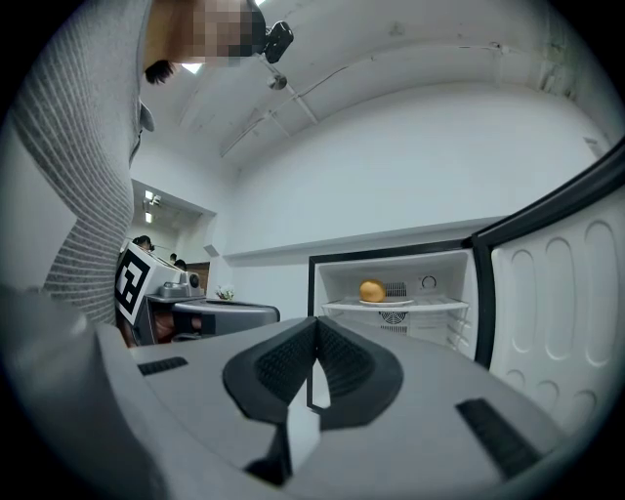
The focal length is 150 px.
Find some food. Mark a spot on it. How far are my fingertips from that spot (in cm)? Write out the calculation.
Where the fingertips would meet: at (304, 315), depth ≈ 10.7 cm
Food: at (371, 290), depth ≈ 34.2 cm
Forward = object depth - fingertip depth = 34.2 - 10.7 = 23.5 cm
Right of the fingertips ≈ 15.0 cm
Down from the fingertips ≈ 5.6 cm
Total distance = √(forward² + right² + down²) = √(23.5² + 15.0² + 5.6²) = 28.4 cm
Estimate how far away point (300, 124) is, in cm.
164.8
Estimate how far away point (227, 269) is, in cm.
216.7
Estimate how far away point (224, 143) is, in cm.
205.9
